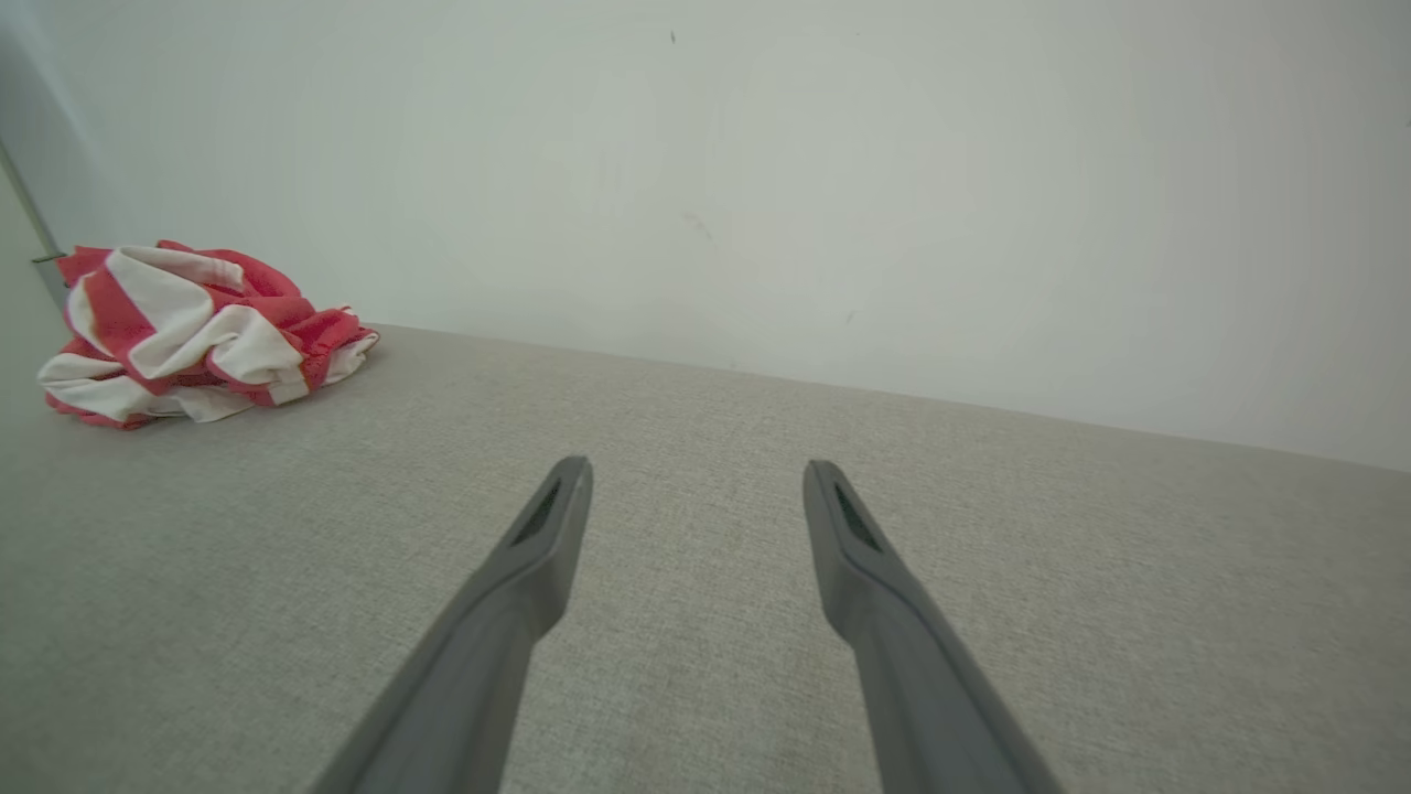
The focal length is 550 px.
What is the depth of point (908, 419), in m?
0.332
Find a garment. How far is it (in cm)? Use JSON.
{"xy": [189, 332], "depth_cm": 30.9}
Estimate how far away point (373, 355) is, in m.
0.421
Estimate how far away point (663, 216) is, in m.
0.537
